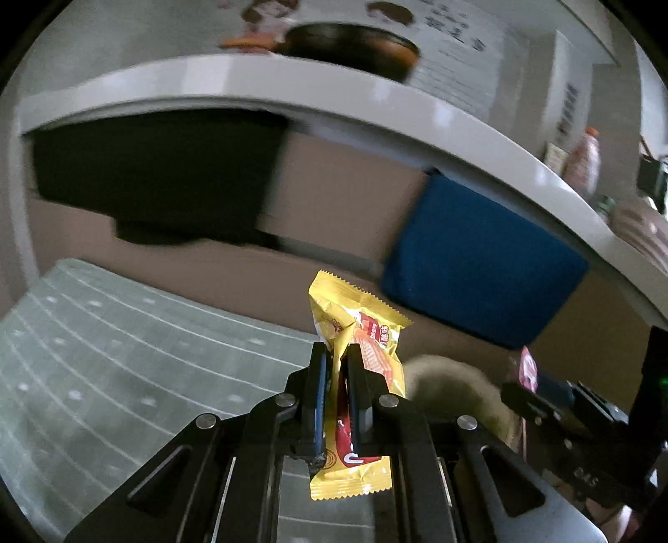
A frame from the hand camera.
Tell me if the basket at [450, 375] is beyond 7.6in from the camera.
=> Yep.
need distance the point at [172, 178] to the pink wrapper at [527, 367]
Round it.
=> 41cm.
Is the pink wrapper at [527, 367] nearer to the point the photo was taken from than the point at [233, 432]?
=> Nope.
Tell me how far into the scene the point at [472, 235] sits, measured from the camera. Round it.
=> 29cm.
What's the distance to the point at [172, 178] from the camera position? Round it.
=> 26cm.
